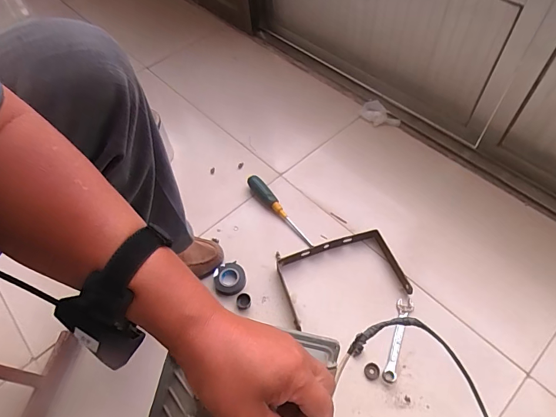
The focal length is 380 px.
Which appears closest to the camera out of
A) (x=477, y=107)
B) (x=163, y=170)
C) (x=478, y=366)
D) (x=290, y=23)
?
(x=163, y=170)

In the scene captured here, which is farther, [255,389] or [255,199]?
[255,199]

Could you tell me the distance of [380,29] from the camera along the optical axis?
3.238 ft

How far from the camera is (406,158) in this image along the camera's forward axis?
87.1 centimetres

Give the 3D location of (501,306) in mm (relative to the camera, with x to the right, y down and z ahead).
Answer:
(395, 174, 668)

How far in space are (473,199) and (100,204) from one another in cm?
75.3

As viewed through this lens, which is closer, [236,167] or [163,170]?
[163,170]

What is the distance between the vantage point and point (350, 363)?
636 millimetres

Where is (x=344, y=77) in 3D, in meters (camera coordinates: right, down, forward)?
(0.186, -0.370, 1.063)

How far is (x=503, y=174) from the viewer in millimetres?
814

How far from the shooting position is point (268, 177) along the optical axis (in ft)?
2.89

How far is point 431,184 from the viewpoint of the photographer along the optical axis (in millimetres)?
829

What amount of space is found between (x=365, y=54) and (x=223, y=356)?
3.395 ft

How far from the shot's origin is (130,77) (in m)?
0.40

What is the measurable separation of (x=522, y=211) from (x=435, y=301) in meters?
0.29

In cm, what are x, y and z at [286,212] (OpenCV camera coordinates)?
(1.9, 1.0, 82.9)

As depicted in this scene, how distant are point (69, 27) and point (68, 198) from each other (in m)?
0.19

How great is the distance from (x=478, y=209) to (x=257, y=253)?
0.47 m

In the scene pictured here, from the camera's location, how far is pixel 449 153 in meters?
0.86

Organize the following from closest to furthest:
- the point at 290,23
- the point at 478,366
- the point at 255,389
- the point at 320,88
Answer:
the point at 255,389, the point at 478,366, the point at 320,88, the point at 290,23

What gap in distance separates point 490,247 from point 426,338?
0.24m

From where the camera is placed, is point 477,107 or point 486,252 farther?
point 477,107

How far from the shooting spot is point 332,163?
0.91 meters
